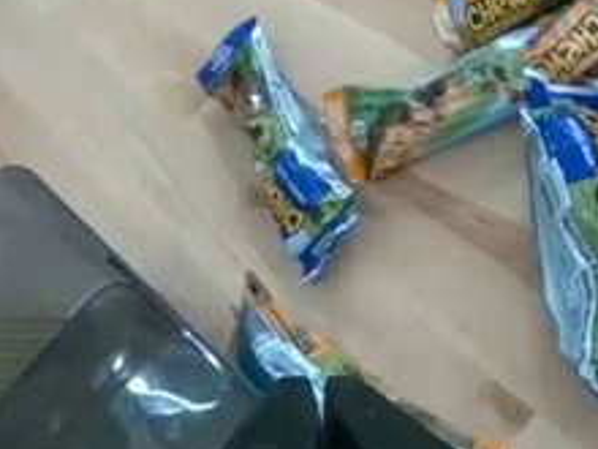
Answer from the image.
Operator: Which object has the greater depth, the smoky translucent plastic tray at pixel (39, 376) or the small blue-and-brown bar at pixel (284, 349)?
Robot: The smoky translucent plastic tray.
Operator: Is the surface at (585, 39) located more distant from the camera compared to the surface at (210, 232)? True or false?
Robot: False.
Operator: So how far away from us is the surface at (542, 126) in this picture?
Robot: 12 in.
